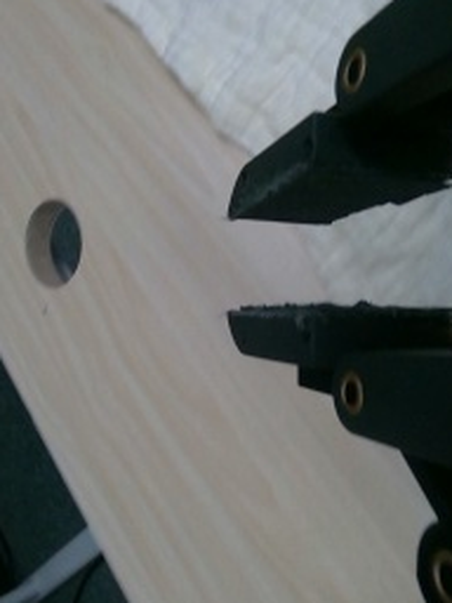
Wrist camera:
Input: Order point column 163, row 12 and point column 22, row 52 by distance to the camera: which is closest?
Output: Point column 163, row 12.
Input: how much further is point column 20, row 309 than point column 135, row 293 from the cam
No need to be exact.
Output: 2 inches.
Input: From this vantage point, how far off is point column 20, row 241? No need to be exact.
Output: 12 inches.
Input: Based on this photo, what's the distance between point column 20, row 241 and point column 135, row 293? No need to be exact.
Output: 4 inches.
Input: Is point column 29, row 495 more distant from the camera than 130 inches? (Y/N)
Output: N.
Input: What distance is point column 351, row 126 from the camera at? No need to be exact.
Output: 3 inches.
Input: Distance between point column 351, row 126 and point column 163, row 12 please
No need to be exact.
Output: 8 inches.
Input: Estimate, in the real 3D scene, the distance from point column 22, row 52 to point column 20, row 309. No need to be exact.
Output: 6 inches.
